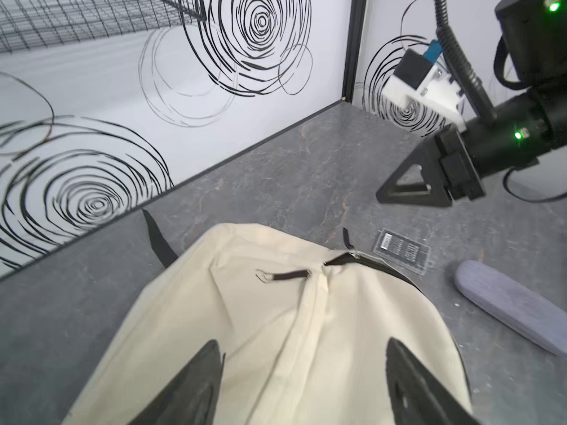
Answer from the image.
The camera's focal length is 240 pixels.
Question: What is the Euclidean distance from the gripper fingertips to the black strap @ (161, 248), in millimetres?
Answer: 446

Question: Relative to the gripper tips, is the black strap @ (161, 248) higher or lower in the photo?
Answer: higher

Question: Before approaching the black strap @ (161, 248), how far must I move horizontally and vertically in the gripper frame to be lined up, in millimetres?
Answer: 267 to the left, 174 down

